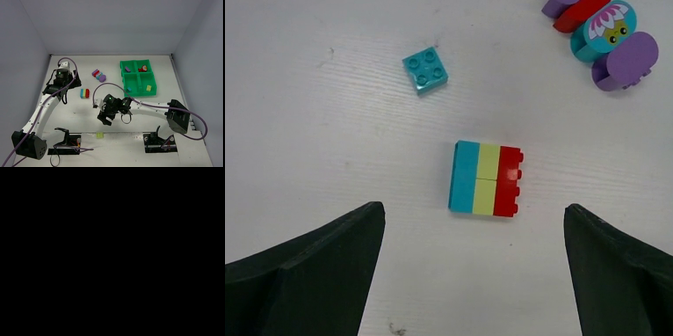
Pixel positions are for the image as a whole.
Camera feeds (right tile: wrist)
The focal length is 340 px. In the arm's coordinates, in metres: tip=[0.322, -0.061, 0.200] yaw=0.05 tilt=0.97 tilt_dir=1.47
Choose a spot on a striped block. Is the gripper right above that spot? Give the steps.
Striped block: at (486, 179)
Going straight down, the gripper lands at: (436, 200)
Gap right in the picture ≈ 0.041 m
Gap up in the picture ≈ 0.019 m
Picture right, in the arm's axes = (cos(yaw), sin(yaw)) = (cos(0.05), sin(0.05)) = (0.999, 0.050)
Picture up, in the arm's axes = (-sin(yaw), cos(yaw)) = (-0.050, 0.999)
Move = gap right × picture right + gap up × picture up = 0.041 × (0.999, 0.050) + 0.019 × (-0.050, 0.999) = (0.040, 0.021) m
Target = tip + move = (0.322, -0.061) + (0.040, 0.021) = (0.362, -0.040) m
Length of the move = √(0.040² + 0.021²) = 0.045 m
Lined up (within 0.02 m)? 0.045 ≥ 0.02, so no
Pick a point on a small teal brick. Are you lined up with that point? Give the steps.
Small teal brick: at (424, 69)
Going straight down, the gripper lands at: (436, 200)
Gap right in the picture ≈ -0.015 m
Gap up in the picture ≈ 0.118 m
Picture right, in the arm's axes = (cos(yaw), sin(yaw)) = (cos(0.05), sin(0.05)) = (0.999, 0.050)
Picture up, in the arm's axes = (-sin(yaw), cos(yaw)) = (-0.050, 0.999)
Move = gap right × picture right + gap up × picture up = -0.015 × (0.999, 0.050) + 0.118 × (-0.050, 0.999) = (-0.021, 0.117) m
Target = tip + move = (0.322, -0.061) + (-0.021, 0.117) = (0.301, 0.056) m
Length of the move = √((-0.021)² + 0.117²) = 0.119 m
Lined up (within 0.02 m)? 0.119 ≥ 0.02, so no
